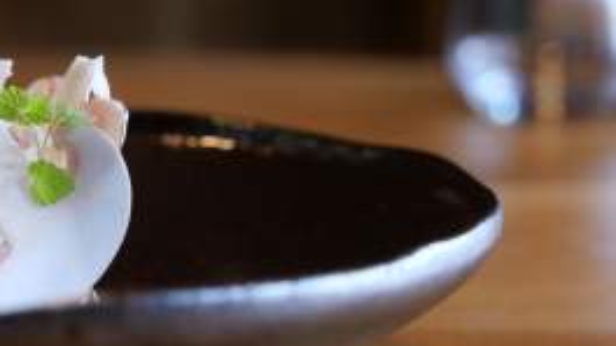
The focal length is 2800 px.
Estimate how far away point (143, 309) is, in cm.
53.0
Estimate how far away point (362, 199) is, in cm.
71.7
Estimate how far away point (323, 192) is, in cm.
72.8
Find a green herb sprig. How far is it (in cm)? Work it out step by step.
Position in the image: (47, 120)
Opposite edges: (19, 87), (61, 199)
Size in pixels = √((61 - 19)² + (199 - 87)²) = 120 px
Real size ≈ 2.7 cm
Distance = focal length × real size / size in pixels = 2800 × 2.7 / 120 = 63.0 cm
